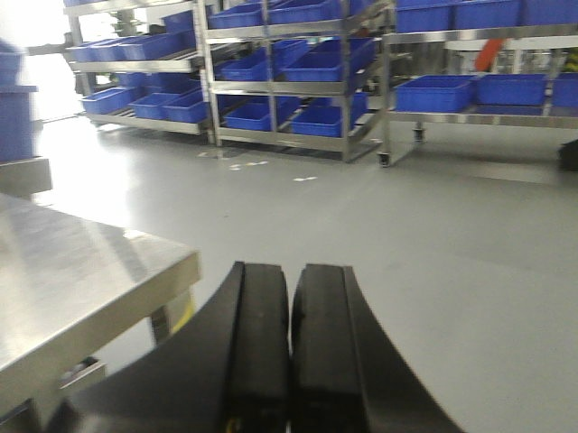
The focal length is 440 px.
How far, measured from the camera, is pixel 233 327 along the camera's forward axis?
92 mm

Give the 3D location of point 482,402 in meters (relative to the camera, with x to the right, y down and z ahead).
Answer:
(0.548, 0.550, 1.192)

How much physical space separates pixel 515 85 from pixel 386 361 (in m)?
3.063

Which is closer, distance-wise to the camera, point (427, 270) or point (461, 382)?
point (461, 382)

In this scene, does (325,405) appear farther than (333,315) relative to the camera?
No

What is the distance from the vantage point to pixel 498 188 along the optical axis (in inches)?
97.20

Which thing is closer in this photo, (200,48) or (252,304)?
(252,304)

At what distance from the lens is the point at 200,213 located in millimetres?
2467

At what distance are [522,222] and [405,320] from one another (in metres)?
0.957

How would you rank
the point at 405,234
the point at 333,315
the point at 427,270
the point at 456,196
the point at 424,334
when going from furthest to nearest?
the point at 456,196 > the point at 405,234 > the point at 427,270 > the point at 424,334 > the point at 333,315

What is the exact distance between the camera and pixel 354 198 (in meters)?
2.501

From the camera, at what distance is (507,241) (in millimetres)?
1939

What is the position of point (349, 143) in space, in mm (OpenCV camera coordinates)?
(491, -356, 3027)

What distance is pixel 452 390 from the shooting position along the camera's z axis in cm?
123.7

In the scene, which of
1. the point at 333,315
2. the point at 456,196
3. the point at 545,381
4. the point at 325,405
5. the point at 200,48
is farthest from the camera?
the point at 200,48

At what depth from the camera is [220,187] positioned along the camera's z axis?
2.818 metres

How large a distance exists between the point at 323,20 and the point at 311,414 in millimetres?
3020

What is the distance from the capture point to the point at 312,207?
2.427m

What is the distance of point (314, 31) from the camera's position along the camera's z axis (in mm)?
2908

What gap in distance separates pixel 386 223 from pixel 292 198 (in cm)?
59.8

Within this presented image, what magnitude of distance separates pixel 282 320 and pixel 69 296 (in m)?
0.405

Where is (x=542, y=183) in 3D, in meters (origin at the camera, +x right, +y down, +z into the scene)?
(1.465, -0.069, 2.474)

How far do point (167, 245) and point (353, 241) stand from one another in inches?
62.37
